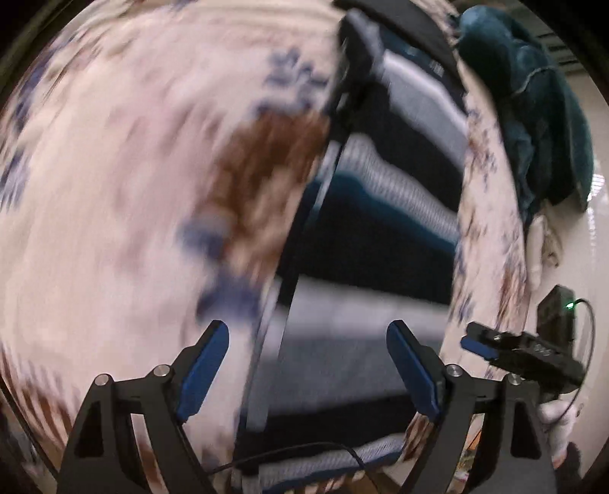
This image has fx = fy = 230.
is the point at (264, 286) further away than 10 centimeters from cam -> yes
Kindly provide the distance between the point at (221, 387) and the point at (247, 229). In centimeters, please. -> Close to 11.5 centimeters.
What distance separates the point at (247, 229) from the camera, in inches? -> It's 6.1 inches away.
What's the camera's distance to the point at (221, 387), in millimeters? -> It's 141 millimeters away.
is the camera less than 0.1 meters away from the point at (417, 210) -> no
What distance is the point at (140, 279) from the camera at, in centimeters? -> I'd estimate 12.1 centimeters.
